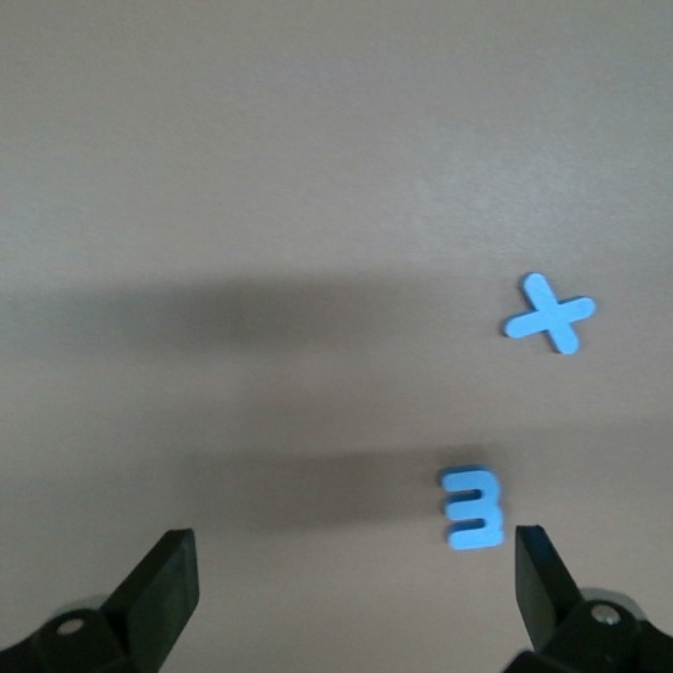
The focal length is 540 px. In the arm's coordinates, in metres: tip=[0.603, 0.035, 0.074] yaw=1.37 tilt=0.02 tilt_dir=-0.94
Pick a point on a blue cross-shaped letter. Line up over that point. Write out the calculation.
Blue cross-shaped letter: pixel (550, 316)
Spot straight below the gripper: (369, 450)
Gap right in the image ≈ 0.077 m
Gap up in the image ≈ 0.059 m
Image right, in the arm's axes = (cos(yaw), sin(yaw)) = (cos(1.37), sin(1.37)) = (0.199, 0.980)
Image up, in the arm's axes = (-sin(yaw), cos(yaw)) = (-0.980, 0.199)
Move = gap right × image right + gap up × image up = 0.077 × (0.199, 0.980) + 0.059 × (-0.980, 0.199) = (-0.042, 0.087) m
Target = tip + move = (0.603, 0.035) + (-0.042, 0.087) = (0.561, 0.122) m
Distance to move = √((-0.042)² + 0.087²) = 0.097 m
Lined up already (within 0.02 m)? 0.097 ≥ 0.02, so no
